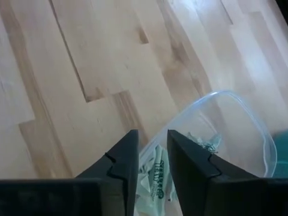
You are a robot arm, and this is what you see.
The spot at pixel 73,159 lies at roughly 16.2 cm from the camera.
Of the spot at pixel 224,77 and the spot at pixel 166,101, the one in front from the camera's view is the spot at pixel 166,101.
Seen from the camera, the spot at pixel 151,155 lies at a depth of 18.1 cm.
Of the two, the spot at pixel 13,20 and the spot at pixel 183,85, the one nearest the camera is the spot at pixel 13,20.
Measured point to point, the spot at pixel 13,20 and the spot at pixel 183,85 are 17.7 cm apart.
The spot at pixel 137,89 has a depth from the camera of 19.9 cm.
